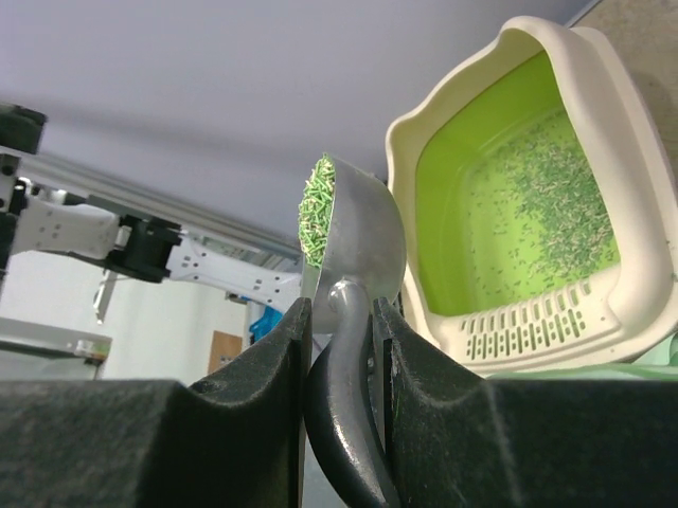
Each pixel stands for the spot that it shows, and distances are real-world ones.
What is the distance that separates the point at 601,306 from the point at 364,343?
27.9cm

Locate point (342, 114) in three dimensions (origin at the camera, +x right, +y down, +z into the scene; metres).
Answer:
(-0.006, -0.251, 0.719)

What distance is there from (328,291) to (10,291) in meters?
2.953

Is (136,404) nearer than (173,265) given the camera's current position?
Yes

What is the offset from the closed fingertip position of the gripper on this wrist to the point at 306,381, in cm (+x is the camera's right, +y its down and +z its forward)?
(-1.0, 1.7, -3.6)

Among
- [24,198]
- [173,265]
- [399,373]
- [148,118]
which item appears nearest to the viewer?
[399,373]

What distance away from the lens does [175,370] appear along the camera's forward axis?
272.3cm

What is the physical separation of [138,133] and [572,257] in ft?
2.341

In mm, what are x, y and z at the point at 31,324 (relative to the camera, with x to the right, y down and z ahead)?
(-1858, 383, 2424)

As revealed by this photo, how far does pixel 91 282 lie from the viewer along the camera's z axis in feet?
8.435

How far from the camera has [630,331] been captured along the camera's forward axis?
30.6 centimetres

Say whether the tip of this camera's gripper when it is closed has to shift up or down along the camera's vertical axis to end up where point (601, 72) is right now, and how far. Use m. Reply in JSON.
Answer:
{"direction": "up", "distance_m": 0.186}

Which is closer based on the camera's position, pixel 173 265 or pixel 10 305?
pixel 173 265

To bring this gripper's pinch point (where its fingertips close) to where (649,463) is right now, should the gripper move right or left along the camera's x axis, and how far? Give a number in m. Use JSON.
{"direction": "right", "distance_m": 0.024}

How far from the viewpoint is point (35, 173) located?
754 millimetres

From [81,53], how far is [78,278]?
92.50 inches

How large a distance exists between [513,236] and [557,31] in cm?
23.3

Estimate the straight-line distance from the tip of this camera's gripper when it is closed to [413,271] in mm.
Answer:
354

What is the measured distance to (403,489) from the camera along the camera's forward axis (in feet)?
0.273

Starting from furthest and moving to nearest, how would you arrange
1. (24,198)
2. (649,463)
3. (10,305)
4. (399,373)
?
(10,305) > (24,198) > (399,373) > (649,463)

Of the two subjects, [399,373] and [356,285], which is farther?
[356,285]

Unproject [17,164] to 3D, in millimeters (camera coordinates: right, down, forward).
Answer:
(-200, -58, 250)

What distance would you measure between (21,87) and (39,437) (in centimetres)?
83.6

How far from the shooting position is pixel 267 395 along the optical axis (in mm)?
67

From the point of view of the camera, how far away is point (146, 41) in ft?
1.947

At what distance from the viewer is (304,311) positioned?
12.5 centimetres

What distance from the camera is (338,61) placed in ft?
2.086
